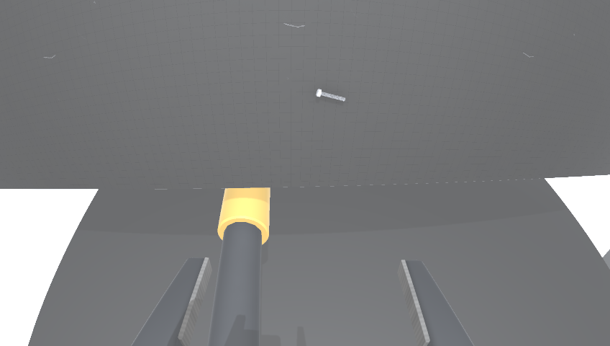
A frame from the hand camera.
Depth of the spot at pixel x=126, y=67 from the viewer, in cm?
32.7

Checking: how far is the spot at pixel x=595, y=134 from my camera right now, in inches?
17.4

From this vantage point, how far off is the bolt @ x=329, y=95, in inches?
14.7

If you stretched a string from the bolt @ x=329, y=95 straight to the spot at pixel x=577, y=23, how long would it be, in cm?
43.4

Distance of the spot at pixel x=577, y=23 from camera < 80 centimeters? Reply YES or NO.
YES

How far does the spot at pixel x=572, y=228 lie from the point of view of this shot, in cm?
84.2

